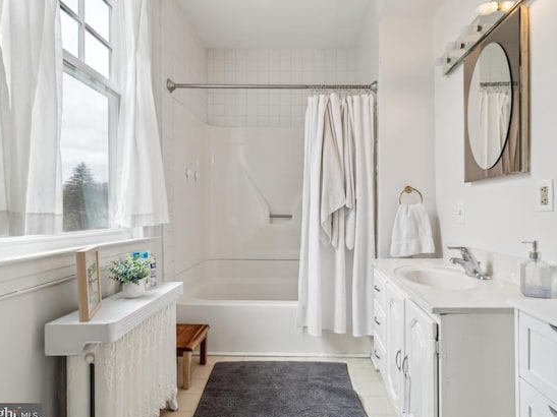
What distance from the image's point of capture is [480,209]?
1747mm

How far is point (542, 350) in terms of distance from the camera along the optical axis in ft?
2.55

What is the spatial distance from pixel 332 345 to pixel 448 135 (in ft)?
5.37

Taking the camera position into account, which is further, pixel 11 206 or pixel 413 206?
pixel 413 206

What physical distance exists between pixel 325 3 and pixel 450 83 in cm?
126

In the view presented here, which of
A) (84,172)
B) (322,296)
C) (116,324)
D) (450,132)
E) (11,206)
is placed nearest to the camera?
(11,206)

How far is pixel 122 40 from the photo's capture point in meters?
1.97

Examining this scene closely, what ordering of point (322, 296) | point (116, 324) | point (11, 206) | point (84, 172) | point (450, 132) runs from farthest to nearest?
point (322, 296) → point (450, 132) → point (84, 172) → point (116, 324) → point (11, 206)

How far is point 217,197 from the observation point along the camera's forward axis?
3588 millimetres

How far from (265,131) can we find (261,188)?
57 centimetres

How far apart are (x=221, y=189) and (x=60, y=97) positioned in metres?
2.27

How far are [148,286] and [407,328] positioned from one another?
130cm

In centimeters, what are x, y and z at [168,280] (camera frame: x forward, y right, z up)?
(259, -78, -51)

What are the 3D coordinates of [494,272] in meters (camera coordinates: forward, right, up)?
(1.56, 0.97, -0.29)

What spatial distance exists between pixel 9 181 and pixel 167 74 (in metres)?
1.73

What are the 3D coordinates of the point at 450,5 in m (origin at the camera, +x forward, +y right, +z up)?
(2.07, 1.02, 1.21)

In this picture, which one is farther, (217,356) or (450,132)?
(217,356)

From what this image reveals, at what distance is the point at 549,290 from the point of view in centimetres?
115

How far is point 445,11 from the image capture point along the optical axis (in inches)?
84.4

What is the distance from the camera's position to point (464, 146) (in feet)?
6.12

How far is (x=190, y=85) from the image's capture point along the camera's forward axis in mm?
2615

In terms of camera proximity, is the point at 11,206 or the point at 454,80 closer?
the point at 11,206

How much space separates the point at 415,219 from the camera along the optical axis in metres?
2.20
